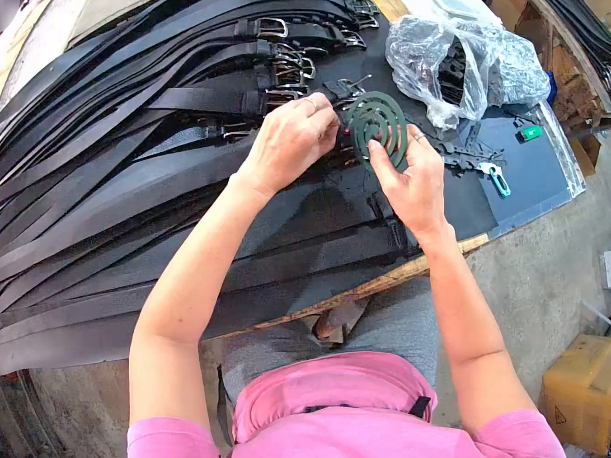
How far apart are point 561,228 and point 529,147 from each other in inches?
56.15

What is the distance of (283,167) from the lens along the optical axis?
10.99 inches

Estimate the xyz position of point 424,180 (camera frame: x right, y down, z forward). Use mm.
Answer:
(115, -48, 250)

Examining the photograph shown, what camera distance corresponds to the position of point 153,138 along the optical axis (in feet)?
1.210

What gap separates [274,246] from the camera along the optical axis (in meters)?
0.368

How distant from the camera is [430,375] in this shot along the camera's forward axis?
40.7 centimetres

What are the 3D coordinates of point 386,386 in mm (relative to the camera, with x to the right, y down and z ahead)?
(107, 218, 327)

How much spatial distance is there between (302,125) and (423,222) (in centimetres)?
15.6

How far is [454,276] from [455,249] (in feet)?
0.101

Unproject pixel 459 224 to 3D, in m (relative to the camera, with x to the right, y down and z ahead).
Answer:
(0.233, -0.007, 0.377)

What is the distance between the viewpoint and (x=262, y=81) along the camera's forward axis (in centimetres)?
35.2

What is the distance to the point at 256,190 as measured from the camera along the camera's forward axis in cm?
28.3

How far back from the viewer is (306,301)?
0.365 meters

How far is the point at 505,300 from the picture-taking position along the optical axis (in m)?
1.118

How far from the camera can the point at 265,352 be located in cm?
41.5

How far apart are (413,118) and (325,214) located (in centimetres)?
21.7

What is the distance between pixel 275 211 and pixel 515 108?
1.735 ft
